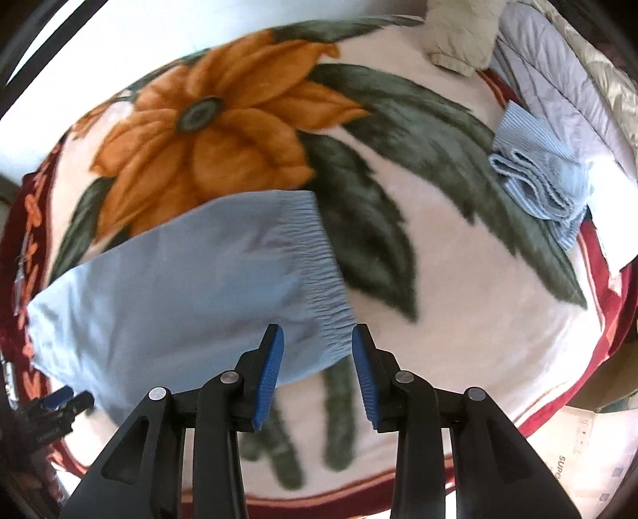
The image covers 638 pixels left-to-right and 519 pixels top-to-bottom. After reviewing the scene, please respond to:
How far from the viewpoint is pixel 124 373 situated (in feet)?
0.624

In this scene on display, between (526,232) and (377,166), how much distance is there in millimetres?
194

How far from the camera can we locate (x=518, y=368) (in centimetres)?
18.0

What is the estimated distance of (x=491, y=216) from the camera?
21.3cm

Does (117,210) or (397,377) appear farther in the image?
(117,210)

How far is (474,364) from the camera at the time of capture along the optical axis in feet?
0.604

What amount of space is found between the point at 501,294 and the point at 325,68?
1.284 feet

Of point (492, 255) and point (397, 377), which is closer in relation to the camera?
point (397, 377)

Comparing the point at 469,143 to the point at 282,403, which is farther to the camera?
the point at 469,143

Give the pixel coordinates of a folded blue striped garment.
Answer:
(539, 176)

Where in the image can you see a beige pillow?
(458, 36)

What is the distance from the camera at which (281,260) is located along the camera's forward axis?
18.3cm

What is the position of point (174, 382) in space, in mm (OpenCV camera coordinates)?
(-133, 105, 179)

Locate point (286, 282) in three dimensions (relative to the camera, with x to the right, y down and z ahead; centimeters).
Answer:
(-2.4, 1.1, 17.9)

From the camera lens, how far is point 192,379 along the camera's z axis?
178mm

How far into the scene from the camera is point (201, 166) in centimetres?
27.1

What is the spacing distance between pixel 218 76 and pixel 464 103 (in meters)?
0.399

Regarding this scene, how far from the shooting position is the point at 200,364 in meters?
0.182

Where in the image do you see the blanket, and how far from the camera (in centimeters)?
(458,320), 19.1 centimeters

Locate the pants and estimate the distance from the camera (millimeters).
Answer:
[188,288], 201 millimeters

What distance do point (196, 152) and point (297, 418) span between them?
0.342m

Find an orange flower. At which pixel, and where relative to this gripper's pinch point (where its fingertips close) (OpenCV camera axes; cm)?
[215, 132], offset (-14.9, -22.9, 16.0)
